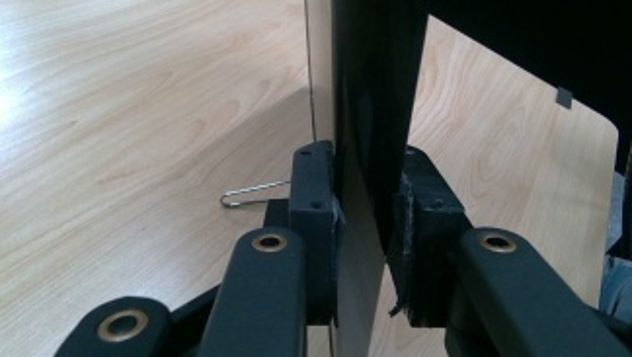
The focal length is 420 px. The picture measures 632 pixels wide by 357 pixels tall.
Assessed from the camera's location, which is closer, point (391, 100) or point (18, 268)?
point (391, 100)

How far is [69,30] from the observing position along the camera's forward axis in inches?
14.94

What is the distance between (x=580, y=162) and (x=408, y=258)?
48.7 cm

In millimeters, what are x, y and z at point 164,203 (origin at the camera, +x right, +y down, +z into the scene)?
(-105, 18, 295)

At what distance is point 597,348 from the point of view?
0.172ft

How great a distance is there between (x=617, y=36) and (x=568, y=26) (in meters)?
0.079

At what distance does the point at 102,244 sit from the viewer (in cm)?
26.3

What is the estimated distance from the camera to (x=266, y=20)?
0.483 metres

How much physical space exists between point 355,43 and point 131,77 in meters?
0.347

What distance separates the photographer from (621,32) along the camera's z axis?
2.378 feet

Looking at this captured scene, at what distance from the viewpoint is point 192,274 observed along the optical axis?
0.882 feet

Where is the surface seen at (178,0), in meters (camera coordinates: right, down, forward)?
(-0.151, -0.195, 0.459)

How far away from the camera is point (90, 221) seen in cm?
27.1

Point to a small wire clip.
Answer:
(254,194)

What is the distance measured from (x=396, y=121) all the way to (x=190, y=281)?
8.83 inches

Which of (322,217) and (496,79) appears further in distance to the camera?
(496,79)

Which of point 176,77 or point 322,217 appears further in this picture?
point 176,77

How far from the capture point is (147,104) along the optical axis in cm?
34.9
